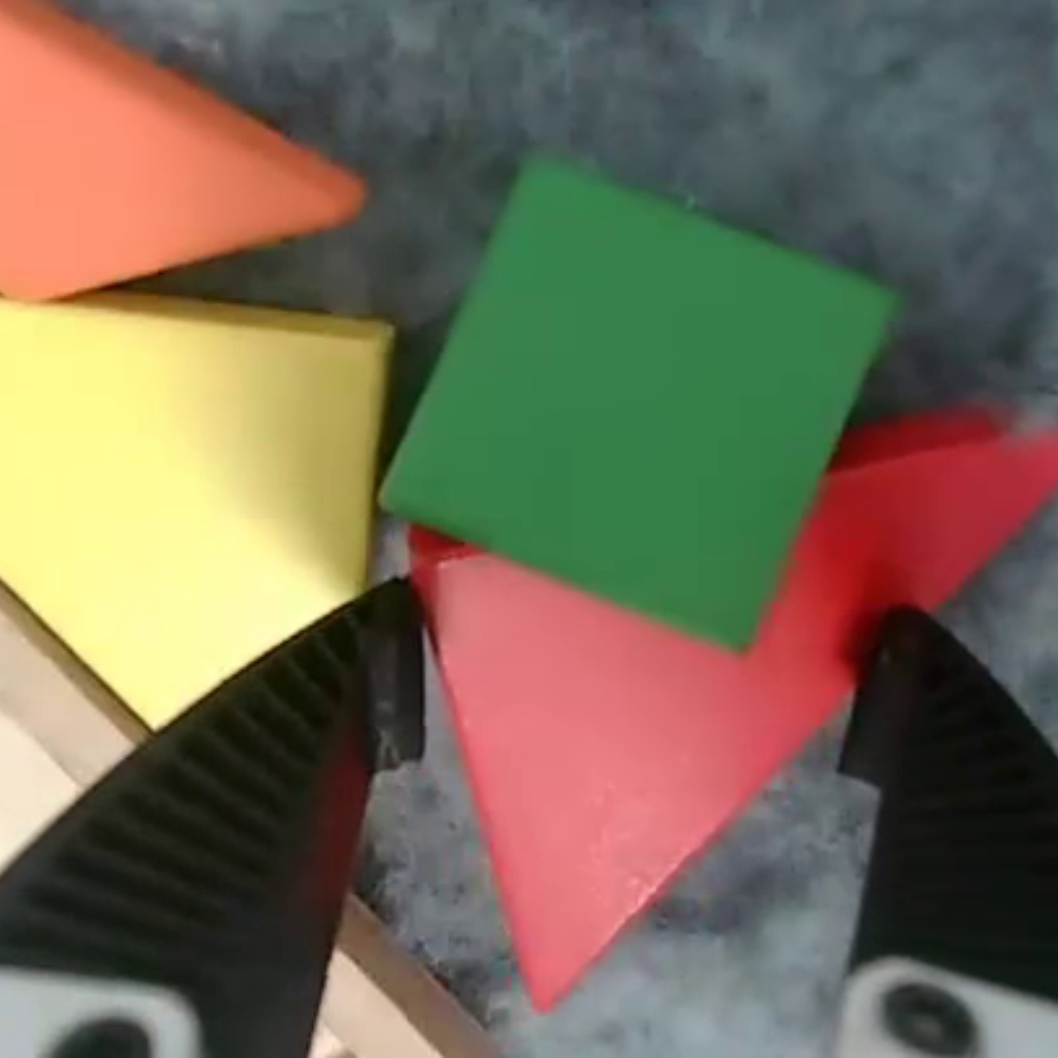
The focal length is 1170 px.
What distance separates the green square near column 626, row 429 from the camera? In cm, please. The green square near column 626, row 429 sits about 11 cm away.
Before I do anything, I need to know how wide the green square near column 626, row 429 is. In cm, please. Somewhere near 4 cm.
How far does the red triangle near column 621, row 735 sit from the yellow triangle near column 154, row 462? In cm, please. 6 cm or so.
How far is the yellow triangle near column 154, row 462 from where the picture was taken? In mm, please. 129 mm, roughly.
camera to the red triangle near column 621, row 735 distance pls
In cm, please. 13 cm or so.
